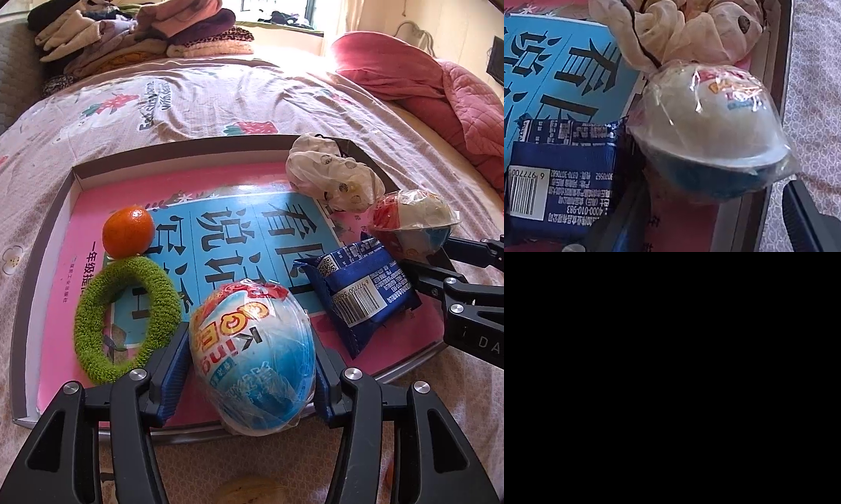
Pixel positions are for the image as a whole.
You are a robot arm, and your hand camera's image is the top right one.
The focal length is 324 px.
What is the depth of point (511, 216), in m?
0.11
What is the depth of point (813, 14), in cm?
21.7
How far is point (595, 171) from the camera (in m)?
0.12
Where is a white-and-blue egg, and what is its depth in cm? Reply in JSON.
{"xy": [714, 130], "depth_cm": 9.1}
